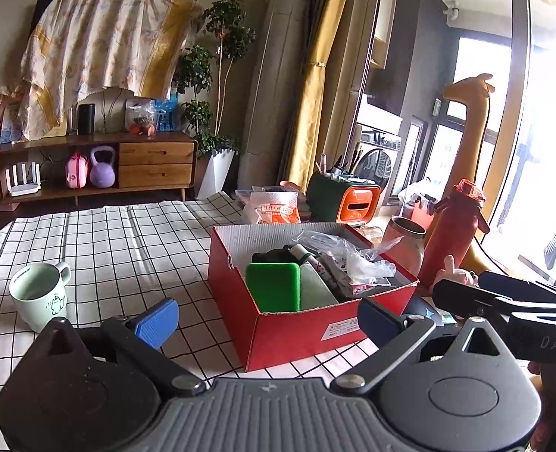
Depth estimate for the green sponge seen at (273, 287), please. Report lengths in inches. 13.7
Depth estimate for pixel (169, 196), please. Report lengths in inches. 75.2
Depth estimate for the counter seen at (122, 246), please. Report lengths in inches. 20.2
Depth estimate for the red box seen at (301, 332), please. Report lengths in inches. 12.5
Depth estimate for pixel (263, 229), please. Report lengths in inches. 19.2
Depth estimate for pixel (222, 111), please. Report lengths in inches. 74.5
